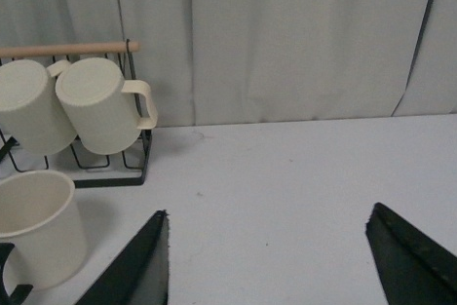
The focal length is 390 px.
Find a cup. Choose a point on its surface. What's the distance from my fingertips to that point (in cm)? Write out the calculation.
Where the fingertips would meet: at (250, 214), depth ≈ 10.0 cm
Cup: at (27, 214), depth ≈ 41.9 cm
Forward = object depth - fingertip depth = 41.9 - 10.0 = 31.9 cm
Right of the fingertips ≈ -21.6 cm
Down from the fingertips ≈ 7.3 cm
Distance = √(forward² + right² + down²) = √(31.9² + (-21.6)² + 7.3²) = 39.2 cm
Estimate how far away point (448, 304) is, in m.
0.07
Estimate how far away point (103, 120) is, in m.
0.45
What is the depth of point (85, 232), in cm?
45.5
